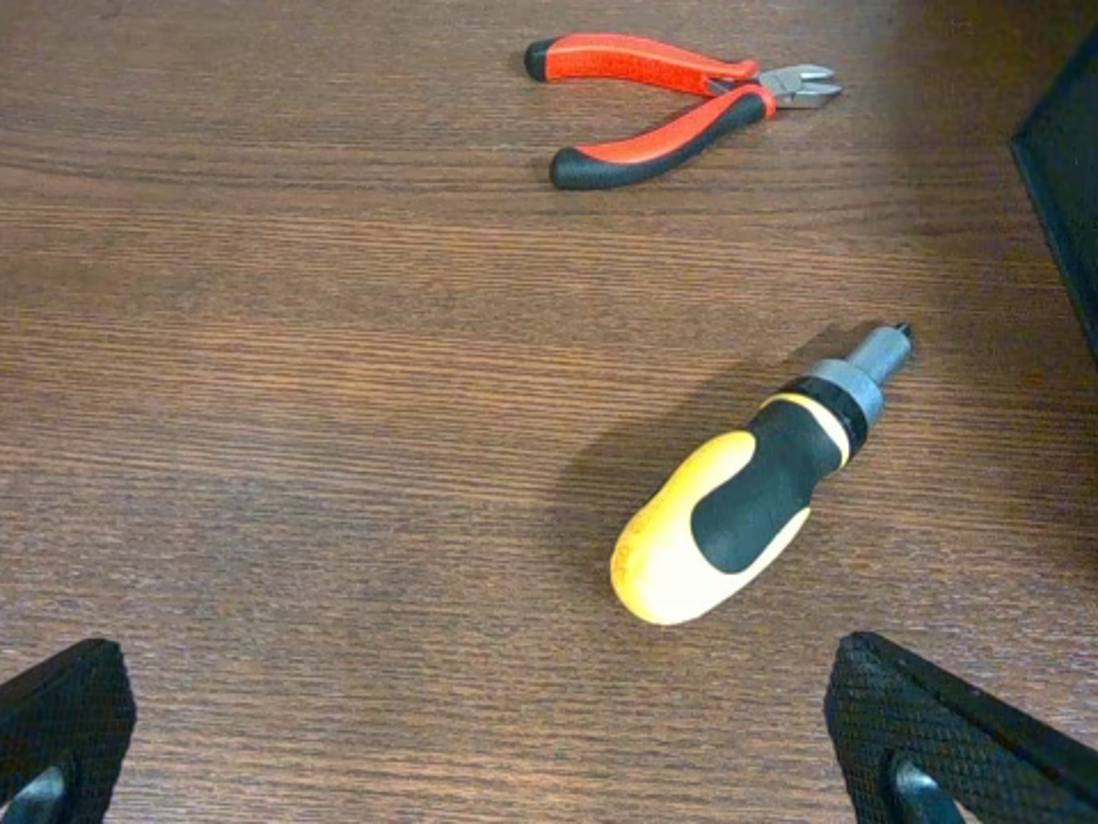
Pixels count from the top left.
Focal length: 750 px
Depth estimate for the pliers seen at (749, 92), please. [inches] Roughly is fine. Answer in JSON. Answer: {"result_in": 10}
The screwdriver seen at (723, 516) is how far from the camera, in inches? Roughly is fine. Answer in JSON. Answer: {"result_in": 6}
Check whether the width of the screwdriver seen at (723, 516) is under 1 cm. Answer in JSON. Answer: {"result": false}
